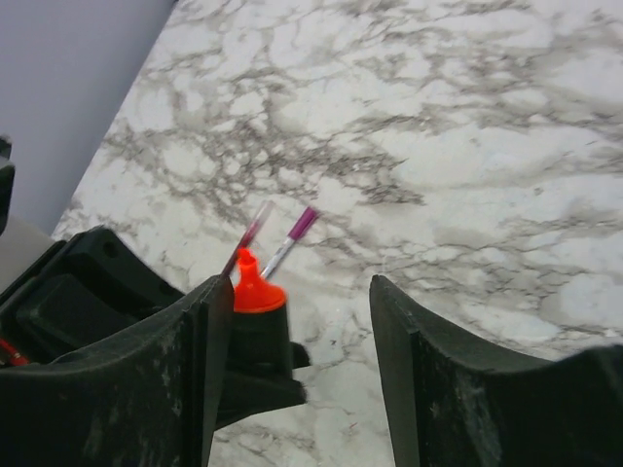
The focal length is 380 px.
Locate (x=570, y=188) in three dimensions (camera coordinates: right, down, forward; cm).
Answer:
(23.5, -4.4, 34.5)

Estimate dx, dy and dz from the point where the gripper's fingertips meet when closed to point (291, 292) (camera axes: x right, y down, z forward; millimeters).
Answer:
(-19, 42, 271)

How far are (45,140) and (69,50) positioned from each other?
0.152 meters

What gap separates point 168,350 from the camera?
0.084 m

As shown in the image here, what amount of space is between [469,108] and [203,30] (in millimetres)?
464

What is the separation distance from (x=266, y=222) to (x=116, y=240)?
11.26 inches

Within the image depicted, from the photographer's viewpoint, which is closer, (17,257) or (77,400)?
(77,400)

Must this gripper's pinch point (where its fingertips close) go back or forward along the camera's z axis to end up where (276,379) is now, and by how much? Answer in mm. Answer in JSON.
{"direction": "forward", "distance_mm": 29}

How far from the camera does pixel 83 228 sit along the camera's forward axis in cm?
59.1

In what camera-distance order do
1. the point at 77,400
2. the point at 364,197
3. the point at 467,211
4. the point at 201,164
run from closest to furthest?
the point at 77,400 → the point at 467,211 → the point at 364,197 → the point at 201,164

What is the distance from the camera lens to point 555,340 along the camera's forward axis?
315 mm

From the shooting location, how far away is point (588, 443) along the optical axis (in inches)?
1.37

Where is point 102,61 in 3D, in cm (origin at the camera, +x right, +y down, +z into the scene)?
(-37.0, -30.5, 65.8)

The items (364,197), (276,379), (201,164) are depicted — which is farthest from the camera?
(201,164)

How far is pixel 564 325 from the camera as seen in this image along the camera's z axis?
31.5 cm

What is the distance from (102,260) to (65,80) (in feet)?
2.004

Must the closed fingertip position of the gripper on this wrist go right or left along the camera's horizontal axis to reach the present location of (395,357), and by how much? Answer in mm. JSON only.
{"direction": "right", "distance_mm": 27}

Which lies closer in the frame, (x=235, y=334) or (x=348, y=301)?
(x=235, y=334)

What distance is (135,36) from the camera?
2.284 ft

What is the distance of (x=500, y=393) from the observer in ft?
0.151

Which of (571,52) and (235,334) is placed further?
(571,52)

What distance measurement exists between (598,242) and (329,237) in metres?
0.248

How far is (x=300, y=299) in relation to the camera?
414 millimetres

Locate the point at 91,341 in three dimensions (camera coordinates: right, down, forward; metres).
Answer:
(-0.087, 0.041, 0.148)

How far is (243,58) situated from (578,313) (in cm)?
53.0

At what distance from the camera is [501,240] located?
0.354 meters

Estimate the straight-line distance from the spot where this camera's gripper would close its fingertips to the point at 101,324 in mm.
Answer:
83
